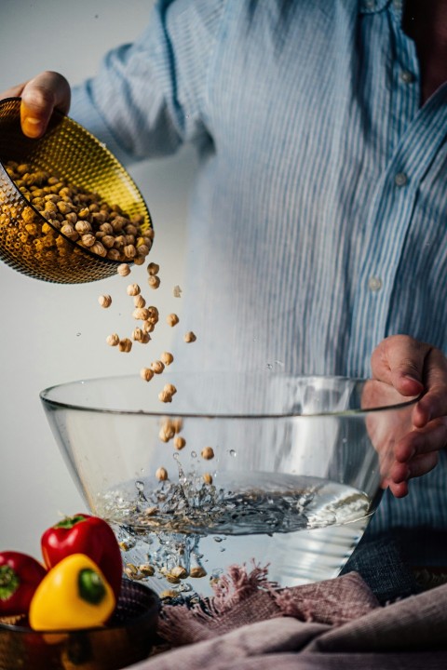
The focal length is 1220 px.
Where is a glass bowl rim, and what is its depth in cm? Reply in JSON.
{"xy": [218, 416], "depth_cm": 79.6}
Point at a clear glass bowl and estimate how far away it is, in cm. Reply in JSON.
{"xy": [245, 475], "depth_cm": 87.6}
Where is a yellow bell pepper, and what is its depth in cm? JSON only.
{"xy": [72, 596], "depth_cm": 72.9}
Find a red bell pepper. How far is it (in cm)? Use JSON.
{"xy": [85, 543], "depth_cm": 79.3}
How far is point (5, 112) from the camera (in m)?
1.006
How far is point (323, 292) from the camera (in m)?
1.297
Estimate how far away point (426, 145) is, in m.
1.239
